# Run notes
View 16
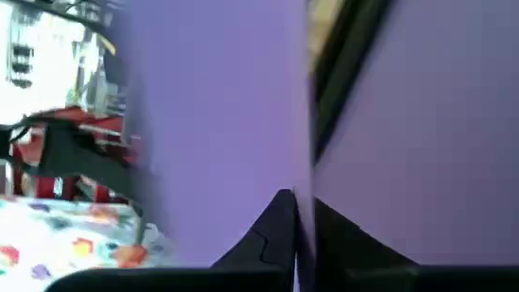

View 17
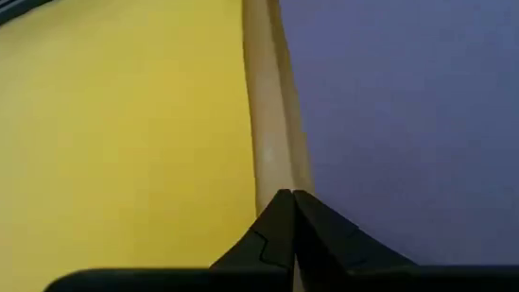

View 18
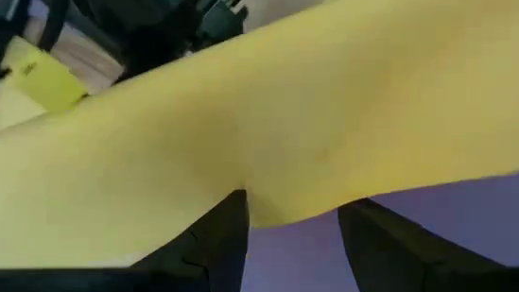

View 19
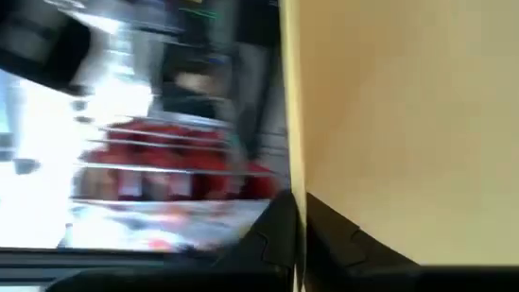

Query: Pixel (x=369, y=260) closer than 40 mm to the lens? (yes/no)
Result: no
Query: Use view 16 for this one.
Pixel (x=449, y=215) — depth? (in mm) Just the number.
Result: 198
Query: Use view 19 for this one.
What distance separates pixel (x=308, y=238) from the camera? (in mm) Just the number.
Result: 81
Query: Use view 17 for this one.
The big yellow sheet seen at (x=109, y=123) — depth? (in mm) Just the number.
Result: 160
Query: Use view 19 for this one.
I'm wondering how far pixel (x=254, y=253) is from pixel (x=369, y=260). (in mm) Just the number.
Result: 23
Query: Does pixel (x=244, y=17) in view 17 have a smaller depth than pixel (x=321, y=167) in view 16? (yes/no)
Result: yes
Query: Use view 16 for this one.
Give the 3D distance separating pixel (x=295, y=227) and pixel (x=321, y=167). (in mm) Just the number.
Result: 280
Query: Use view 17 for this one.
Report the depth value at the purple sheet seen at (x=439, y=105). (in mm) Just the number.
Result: 100
